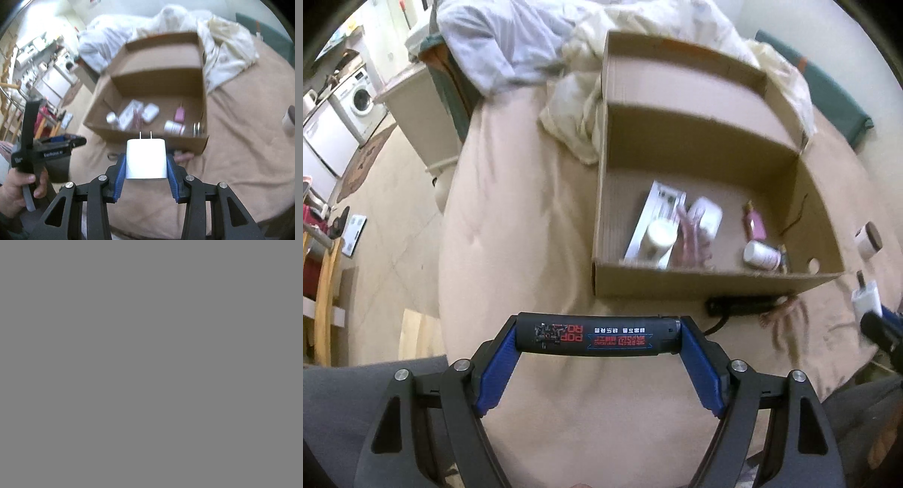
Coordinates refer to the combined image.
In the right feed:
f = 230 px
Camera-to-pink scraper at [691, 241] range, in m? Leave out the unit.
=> 0.240
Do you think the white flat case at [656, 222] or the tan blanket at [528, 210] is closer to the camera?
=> white flat case
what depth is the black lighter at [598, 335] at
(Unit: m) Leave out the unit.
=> 0.098
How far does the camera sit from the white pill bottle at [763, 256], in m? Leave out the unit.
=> 0.230
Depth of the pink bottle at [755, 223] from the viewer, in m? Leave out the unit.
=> 0.258
